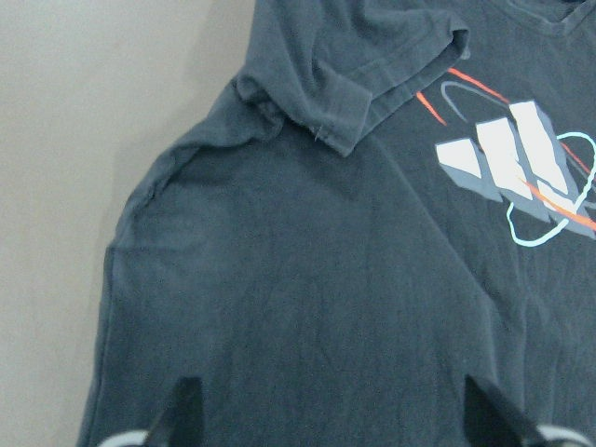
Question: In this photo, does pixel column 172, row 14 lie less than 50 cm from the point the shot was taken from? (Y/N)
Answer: Y

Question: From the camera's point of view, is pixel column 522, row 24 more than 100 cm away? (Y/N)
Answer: N

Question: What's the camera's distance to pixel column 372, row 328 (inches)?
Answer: 10.4 in

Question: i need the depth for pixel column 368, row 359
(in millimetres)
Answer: 258 mm

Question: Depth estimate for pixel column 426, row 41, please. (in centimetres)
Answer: 34.6 cm

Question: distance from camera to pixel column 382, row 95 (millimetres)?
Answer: 323 mm

